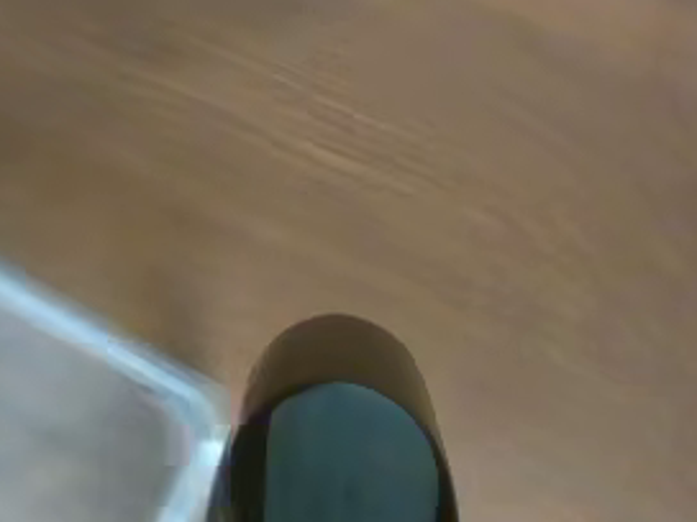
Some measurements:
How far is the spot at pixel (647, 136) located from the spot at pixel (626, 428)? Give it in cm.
13.1

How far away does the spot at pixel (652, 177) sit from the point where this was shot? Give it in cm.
39.1

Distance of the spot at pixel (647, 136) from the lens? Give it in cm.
39.4

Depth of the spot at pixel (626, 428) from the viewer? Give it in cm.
37.1

